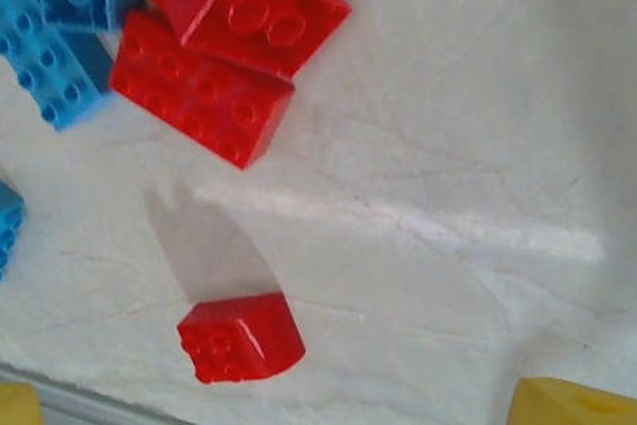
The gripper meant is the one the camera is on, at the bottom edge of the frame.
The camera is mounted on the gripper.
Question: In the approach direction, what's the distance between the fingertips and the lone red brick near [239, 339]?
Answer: 12.1 centimetres

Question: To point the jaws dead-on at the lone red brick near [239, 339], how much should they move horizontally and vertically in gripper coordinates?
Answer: 1.2 centimetres to the left, then 8.8 centimetres down

